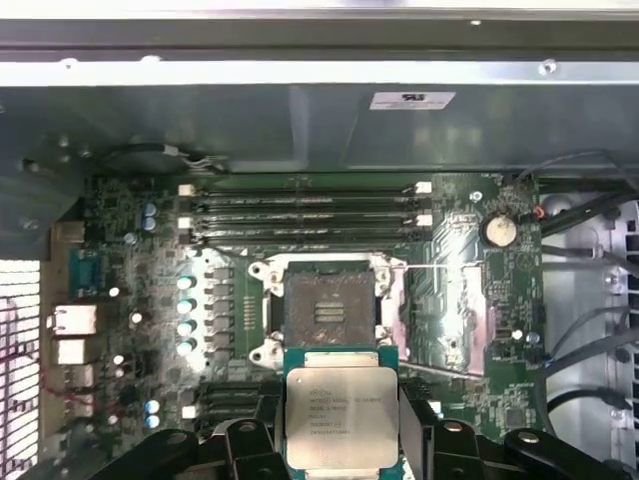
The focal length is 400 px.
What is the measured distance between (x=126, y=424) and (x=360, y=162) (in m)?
0.23

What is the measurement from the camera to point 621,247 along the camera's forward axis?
0.28m

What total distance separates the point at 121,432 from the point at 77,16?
242 millimetres

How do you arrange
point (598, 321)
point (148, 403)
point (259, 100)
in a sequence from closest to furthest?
point (259, 100), point (148, 403), point (598, 321)

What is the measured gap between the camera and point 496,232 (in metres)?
0.26

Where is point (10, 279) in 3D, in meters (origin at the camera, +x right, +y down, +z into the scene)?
(-0.159, 0.018, 0.201)

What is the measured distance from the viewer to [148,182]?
0.26m

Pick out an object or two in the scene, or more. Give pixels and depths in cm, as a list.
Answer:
- cpu (342, 415): 14.5 cm
- socket (325, 311): 25.7 cm

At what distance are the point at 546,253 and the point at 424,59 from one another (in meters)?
0.22

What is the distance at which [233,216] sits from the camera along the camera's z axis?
26.1 centimetres

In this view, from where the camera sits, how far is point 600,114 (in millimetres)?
160

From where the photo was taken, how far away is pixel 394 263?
26.1 cm

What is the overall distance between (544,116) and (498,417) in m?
0.20

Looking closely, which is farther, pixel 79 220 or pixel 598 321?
pixel 598 321

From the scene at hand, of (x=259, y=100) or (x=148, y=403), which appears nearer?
(x=259, y=100)

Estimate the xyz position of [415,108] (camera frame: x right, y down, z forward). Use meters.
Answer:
(0.040, -0.056, 0.162)

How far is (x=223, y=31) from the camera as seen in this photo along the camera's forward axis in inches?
4.43

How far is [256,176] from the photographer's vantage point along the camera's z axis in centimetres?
26.4
